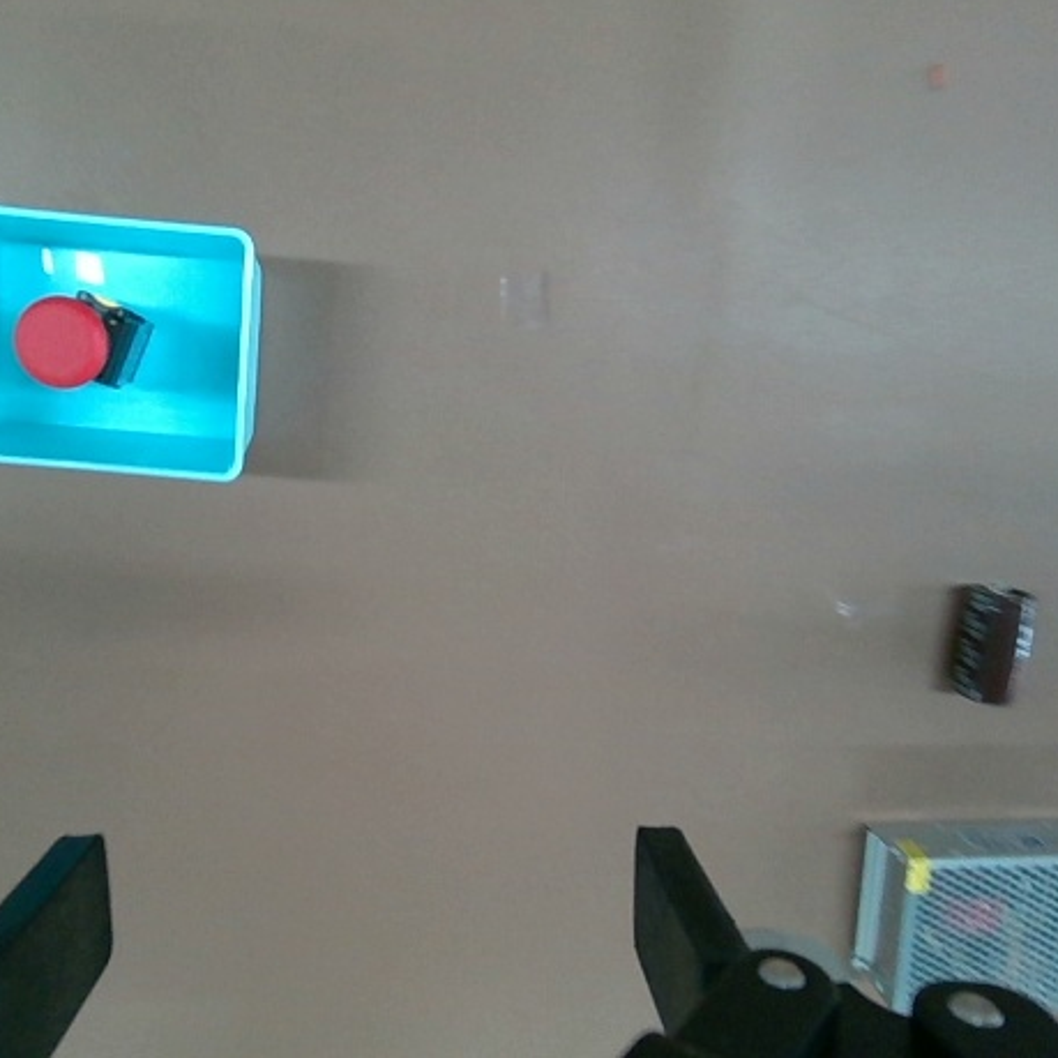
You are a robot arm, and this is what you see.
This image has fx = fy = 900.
Q: Please work out how wide the red button is.
A. 6.6 centimetres B. 3.8 centimetres
A: B
Q: Depth reading at the red button?
A. 14.9 centimetres B. 37.2 centimetres C. 23.6 centimetres
A: B
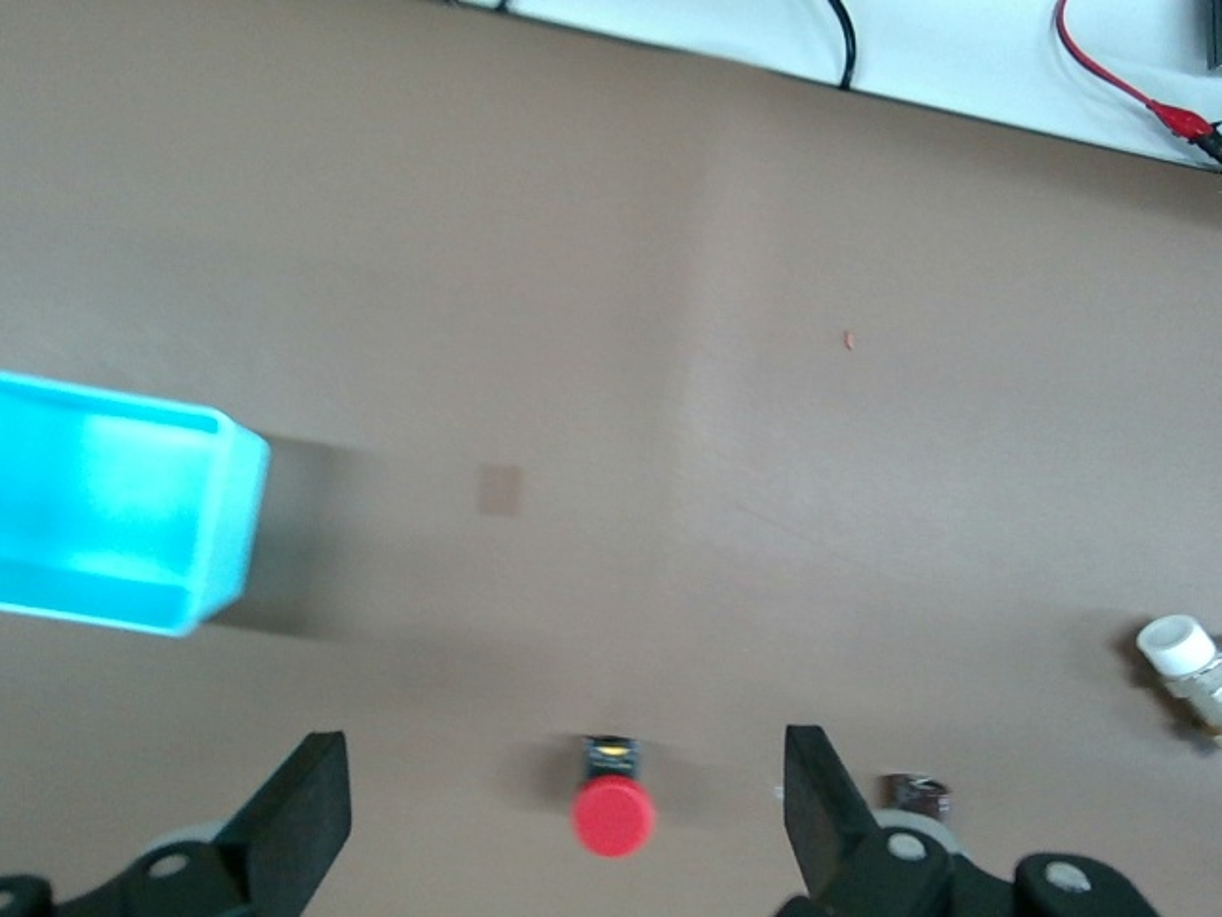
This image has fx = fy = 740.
Q: Depth reading at the blue bin?
A. 85.8 centimetres B. 41.3 centimetres
A: B
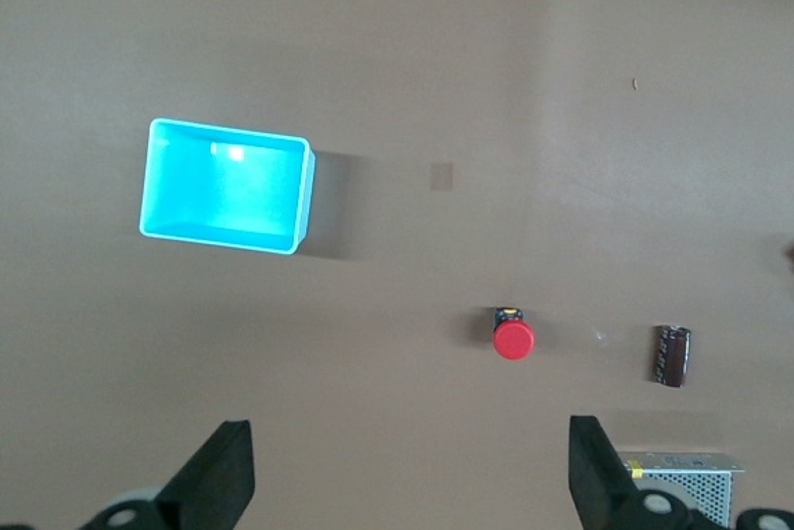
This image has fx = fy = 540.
Q: Depth reading at the red cap?
A. 25.1 centimetres B. 35.8 centimetres C. 72.3 centimetres D. 50.9 centimetres
A: D
